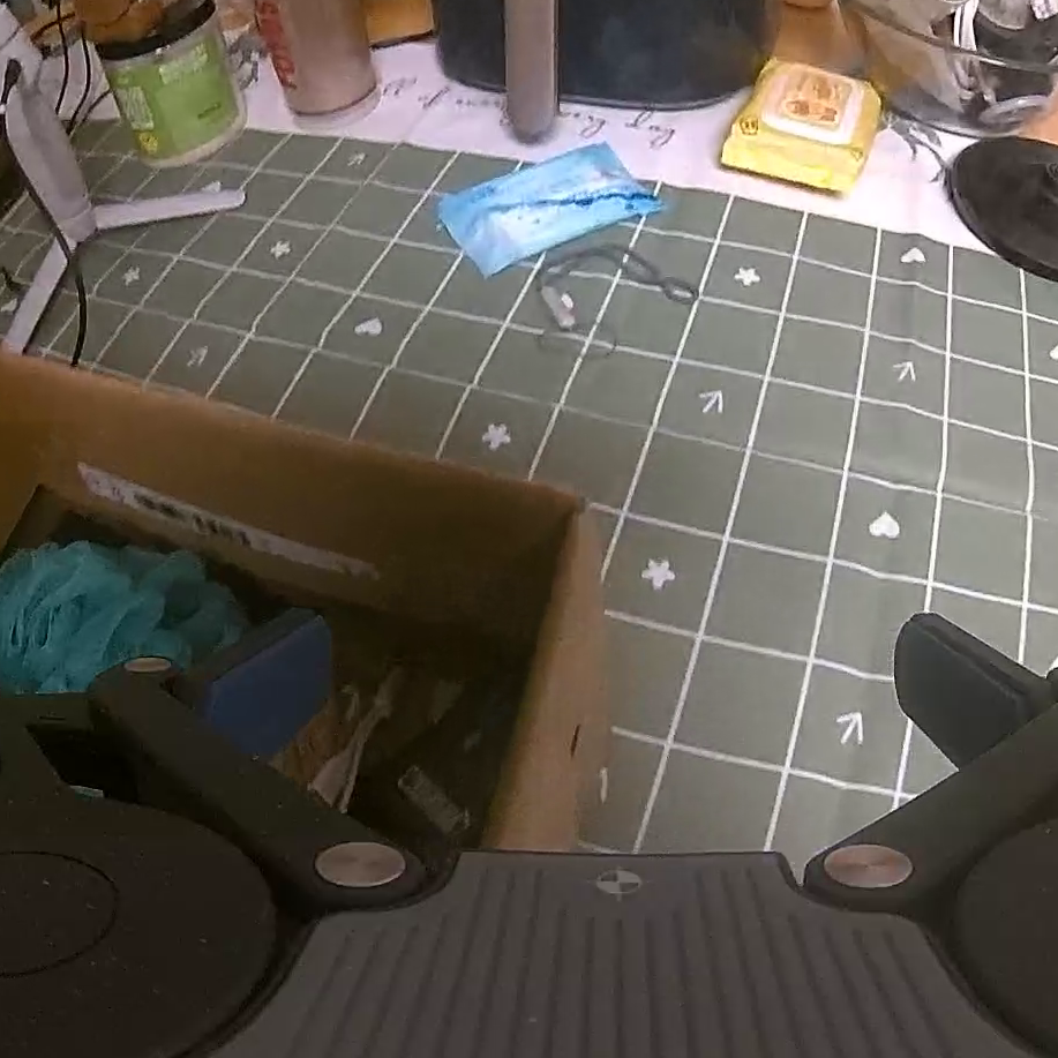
how long the blue packet @ (573, 194) in real life
Give it in millimeters.
=> 118
From the cardboard box @ (440, 554), how far is the blue packet @ (573, 194) (millimeters)?
=> 332
Please report the distance between the lens and the cardboard box @ (440, 554). Give it in millimeters.
=> 238
